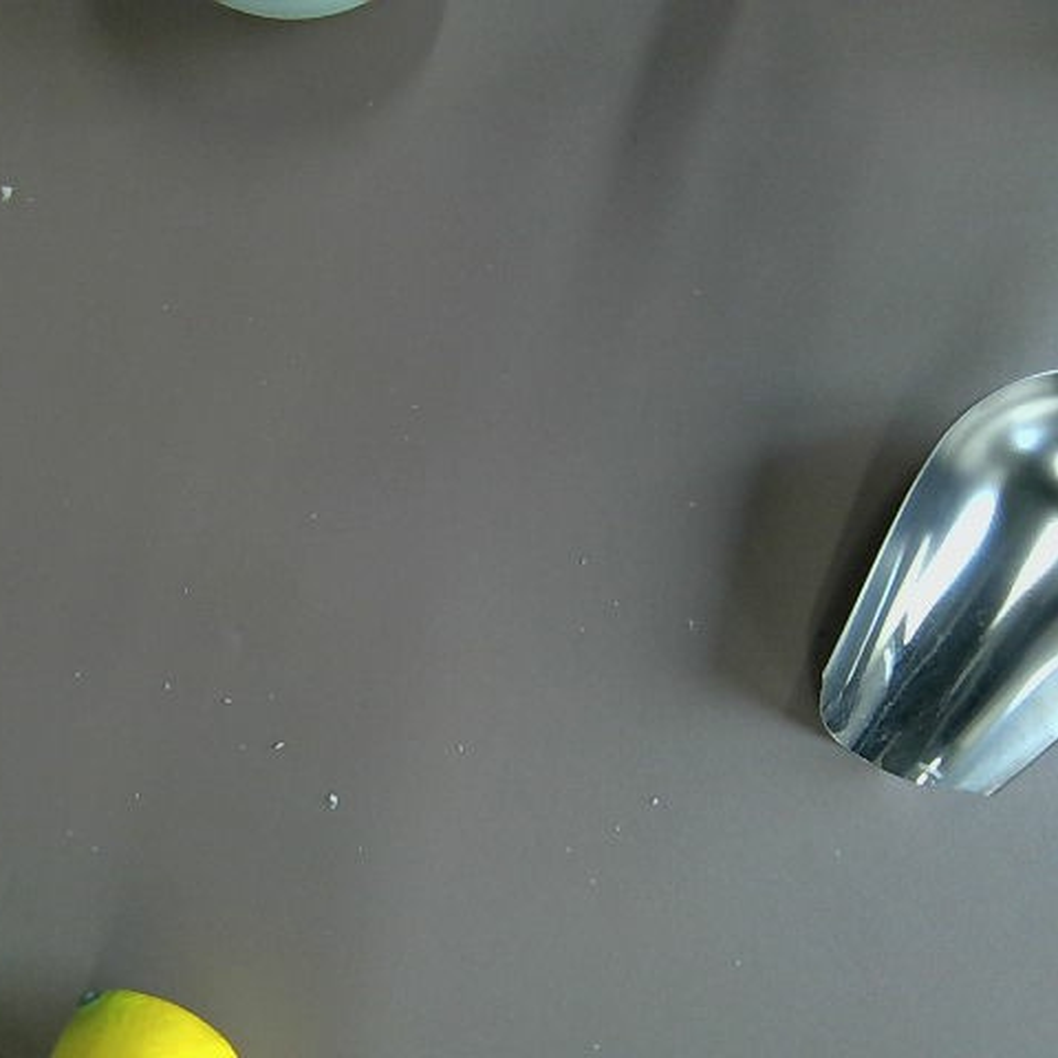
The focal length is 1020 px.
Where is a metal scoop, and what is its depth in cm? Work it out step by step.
Location: (959, 671)
Edge pixels: (957, 422), (957, 787)
Size in the image = 787 - 422 = 365 px
Actual size ≈ 12.1 cm
Depth = focal length * actual size / size in the image = 1020 * 12.1 / 365 = 33.8 cm
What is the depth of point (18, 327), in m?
0.379
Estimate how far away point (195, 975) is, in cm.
35.9
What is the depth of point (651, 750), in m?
0.360
